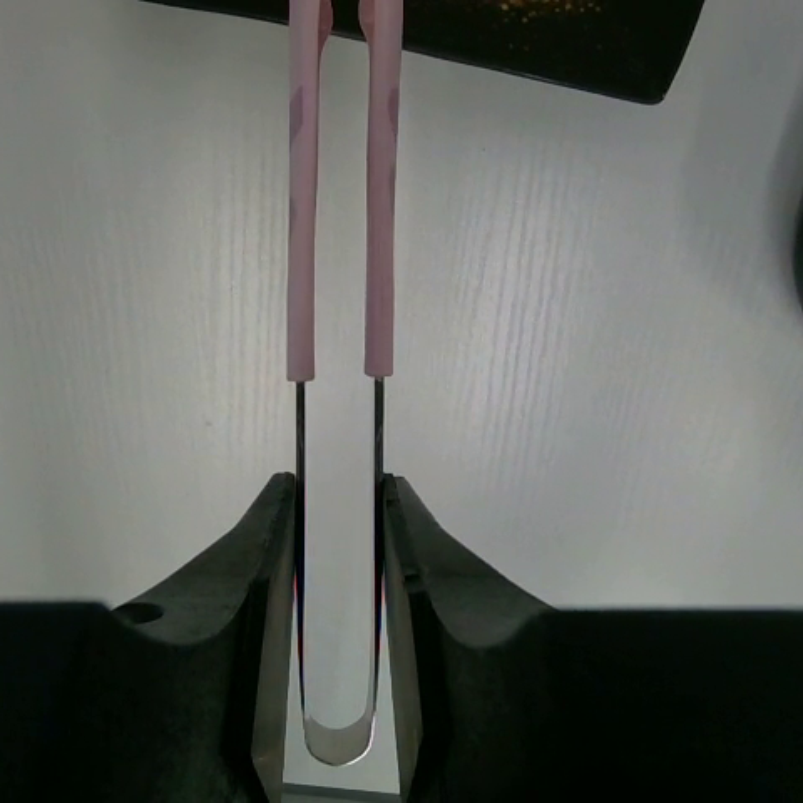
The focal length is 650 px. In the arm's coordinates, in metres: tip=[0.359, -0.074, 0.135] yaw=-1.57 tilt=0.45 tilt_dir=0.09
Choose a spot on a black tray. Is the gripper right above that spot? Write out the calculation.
Black tray: at (536, 42)
Going straight down, the gripper lands at: (363, 332)
Offset right in the picture ≈ 0.051 m
Offset up in the picture ≈ 0.101 m
Picture right, in the arm's axes = (cos(yaw), sin(yaw)) = (cos(-1.57), sin(-1.57)) = (0.001, -1.000)
Picture up, in the arm's axes = (-sin(yaw), cos(yaw)) = (1.000, 0.001)
Move = offset right × picture right + offset up × picture up = 0.051 × (0.001, -1.000) + 0.101 × (1.000, 0.001) = (0.101, -0.051) m
Goal = tip + move = (0.359, -0.074) + (0.101, -0.051) = (0.460, -0.125) m
Distance to move = √(0.101² + (-0.051)²) = 0.113 m
Lined up (within 0.02 m)? 0.113 ≥ 0.02, so no
